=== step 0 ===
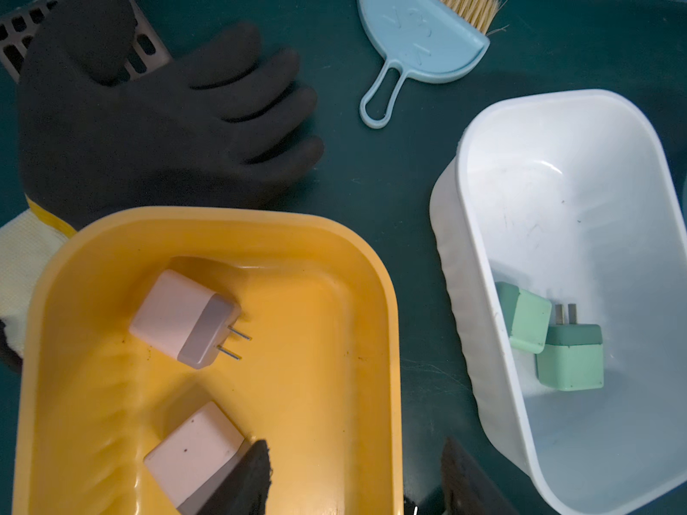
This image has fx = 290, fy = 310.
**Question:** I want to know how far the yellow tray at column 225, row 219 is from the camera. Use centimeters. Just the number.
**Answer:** 14.6

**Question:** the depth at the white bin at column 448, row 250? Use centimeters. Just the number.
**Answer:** 19.4

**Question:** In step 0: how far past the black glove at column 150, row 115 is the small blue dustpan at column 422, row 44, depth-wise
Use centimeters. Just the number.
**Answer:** 6.6

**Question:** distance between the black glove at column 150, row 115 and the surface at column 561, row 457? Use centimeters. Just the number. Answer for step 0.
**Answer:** 34.5

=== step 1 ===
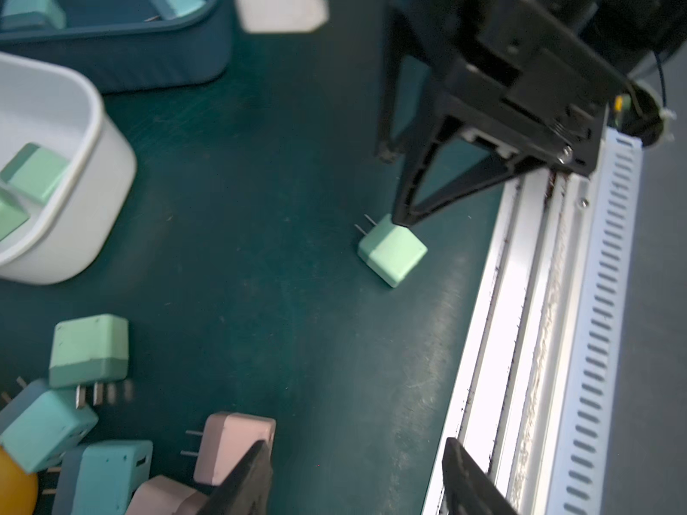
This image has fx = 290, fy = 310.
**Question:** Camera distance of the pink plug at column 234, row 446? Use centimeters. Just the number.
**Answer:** 19.1

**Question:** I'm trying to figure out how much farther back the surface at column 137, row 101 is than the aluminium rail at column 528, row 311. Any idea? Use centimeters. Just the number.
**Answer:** 6.1

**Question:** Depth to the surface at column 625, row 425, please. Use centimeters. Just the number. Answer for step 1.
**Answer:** 21.6

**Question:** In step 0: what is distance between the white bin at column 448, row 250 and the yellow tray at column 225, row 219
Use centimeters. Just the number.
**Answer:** 13.9

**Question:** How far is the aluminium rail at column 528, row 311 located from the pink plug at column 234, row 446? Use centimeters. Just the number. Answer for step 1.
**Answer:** 25.4

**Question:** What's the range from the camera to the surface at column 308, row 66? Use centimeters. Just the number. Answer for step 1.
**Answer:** 32.2

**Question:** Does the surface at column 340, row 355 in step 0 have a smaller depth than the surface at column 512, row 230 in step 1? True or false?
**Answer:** True

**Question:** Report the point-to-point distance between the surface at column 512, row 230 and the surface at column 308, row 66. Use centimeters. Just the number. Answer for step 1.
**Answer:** 26.3

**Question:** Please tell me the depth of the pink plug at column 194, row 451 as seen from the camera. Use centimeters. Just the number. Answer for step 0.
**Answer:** 15.7

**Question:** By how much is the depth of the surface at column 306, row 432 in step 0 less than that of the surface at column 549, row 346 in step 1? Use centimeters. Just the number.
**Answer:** 4.6

